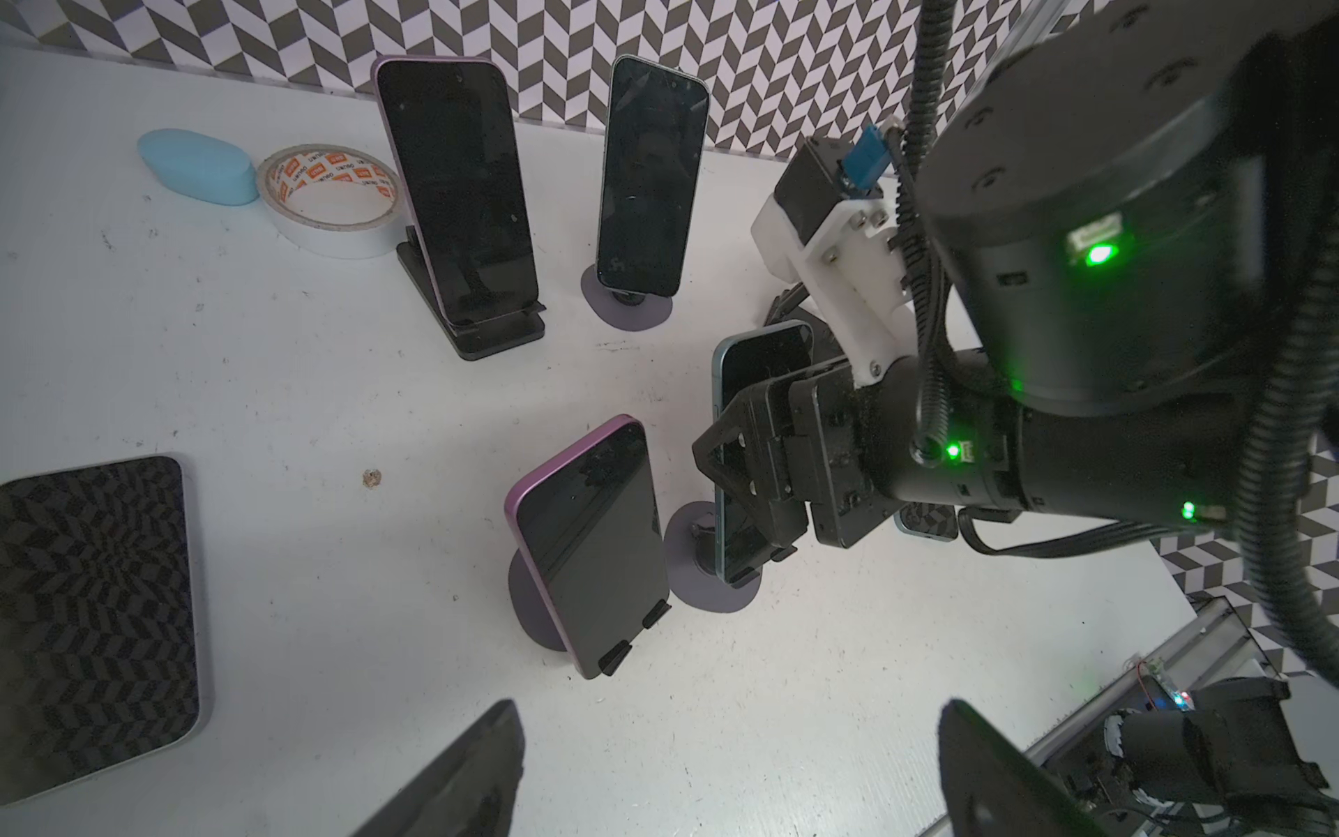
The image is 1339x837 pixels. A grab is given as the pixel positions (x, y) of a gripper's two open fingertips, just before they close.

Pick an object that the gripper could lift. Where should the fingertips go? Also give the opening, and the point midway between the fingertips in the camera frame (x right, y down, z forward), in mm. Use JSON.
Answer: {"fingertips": [[595, 101], [710, 139]], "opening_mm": 87, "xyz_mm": [-47, -231, 346]}

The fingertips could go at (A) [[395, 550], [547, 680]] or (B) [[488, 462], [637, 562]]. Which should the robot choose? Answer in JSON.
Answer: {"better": "B", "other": "misses"}

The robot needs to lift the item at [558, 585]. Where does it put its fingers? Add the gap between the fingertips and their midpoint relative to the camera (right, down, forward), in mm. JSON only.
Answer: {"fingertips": [[552, 425], [674, 508]], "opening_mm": 72, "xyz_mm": [-52, 6, 235]}

